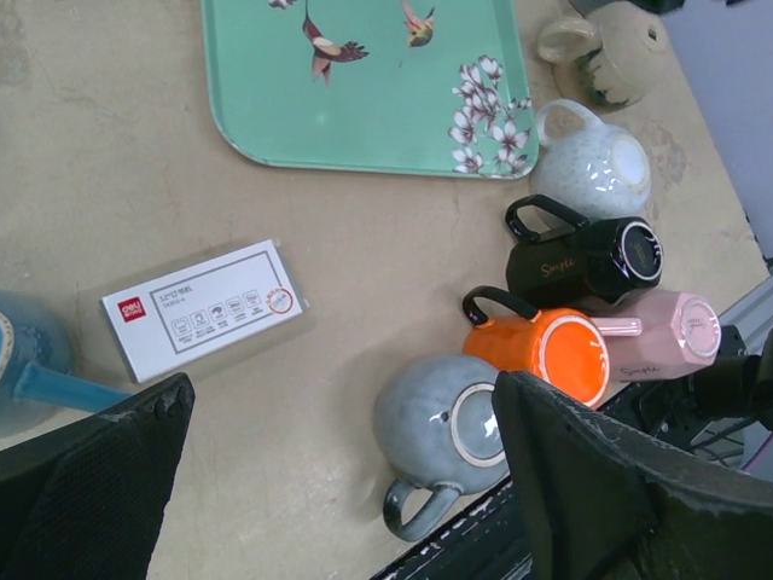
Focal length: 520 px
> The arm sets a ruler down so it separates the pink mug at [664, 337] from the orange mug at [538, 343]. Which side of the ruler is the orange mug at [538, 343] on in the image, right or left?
Left
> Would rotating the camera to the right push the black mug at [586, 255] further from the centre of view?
No
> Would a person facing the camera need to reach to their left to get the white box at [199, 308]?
No
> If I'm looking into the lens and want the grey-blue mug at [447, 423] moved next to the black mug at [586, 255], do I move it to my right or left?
Left
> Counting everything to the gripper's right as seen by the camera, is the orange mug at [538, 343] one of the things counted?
Yes
